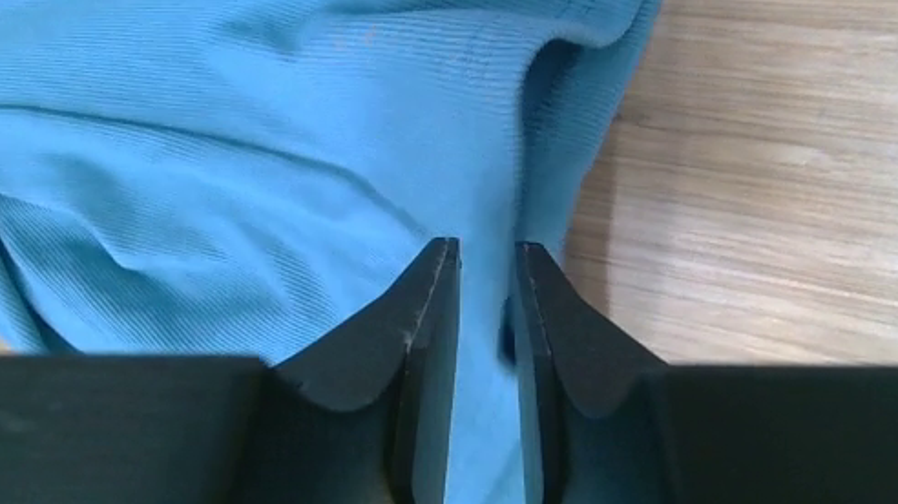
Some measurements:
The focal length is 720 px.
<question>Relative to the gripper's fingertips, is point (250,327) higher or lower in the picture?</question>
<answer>Lower.</answer>
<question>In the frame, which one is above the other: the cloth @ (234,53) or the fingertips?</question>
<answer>The cloth @ (234,53).</answer>
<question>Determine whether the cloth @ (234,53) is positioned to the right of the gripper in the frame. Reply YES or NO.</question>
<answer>NO.</answer>
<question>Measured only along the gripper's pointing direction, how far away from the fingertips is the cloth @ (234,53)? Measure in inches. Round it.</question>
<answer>3</answer>
